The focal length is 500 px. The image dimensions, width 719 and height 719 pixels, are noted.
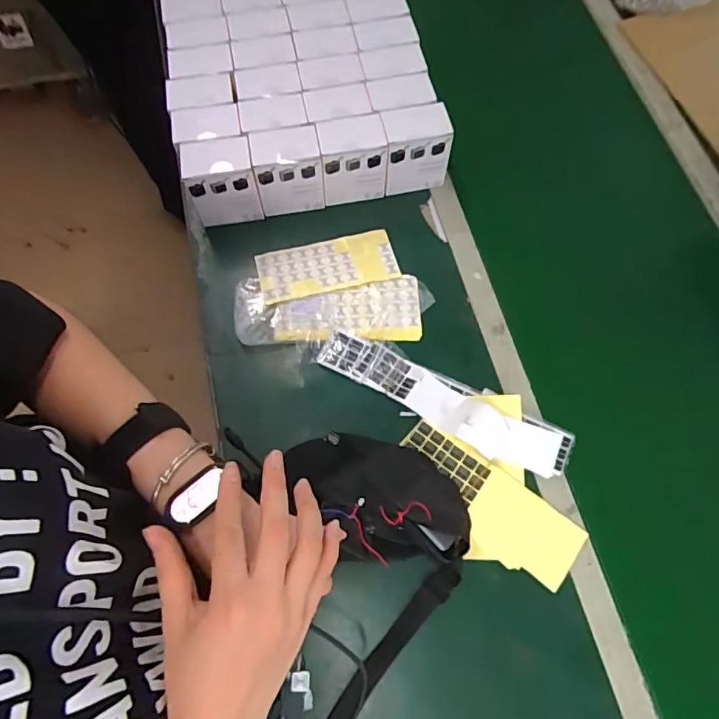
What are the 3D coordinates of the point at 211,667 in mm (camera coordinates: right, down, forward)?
(-76, 157, 256)

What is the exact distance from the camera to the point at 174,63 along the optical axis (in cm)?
80.4

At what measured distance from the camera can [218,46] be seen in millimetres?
807

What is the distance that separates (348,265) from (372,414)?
0.796 ft

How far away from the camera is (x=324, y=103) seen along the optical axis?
0.778 m

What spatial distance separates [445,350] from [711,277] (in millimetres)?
763

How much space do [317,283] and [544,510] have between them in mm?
453

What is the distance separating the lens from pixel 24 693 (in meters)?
0.203

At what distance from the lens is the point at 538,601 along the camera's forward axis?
1.997ft

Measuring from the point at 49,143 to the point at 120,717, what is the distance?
2.171 meters

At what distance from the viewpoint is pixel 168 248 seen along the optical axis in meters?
1.809

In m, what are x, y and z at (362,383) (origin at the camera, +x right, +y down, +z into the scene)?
(0.004, 0.034, 0.710)

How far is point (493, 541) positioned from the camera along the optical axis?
2.086 feet

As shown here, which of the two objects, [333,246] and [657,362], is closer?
[333,246]

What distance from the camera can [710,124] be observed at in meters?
1.028

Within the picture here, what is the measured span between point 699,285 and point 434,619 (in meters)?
0.983

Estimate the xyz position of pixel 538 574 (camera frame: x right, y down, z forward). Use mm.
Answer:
(222, 266, 620)

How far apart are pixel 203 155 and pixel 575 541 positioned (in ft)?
2.402

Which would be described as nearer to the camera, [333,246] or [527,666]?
[527,666]

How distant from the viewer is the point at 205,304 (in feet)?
2.509

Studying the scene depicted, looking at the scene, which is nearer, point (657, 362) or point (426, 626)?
point (426, 626)

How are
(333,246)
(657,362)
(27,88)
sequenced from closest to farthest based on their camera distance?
(333,246) < (657,362) < (27,88)

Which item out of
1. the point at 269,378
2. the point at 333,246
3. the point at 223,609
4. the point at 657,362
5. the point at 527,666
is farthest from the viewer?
the point at 657,362
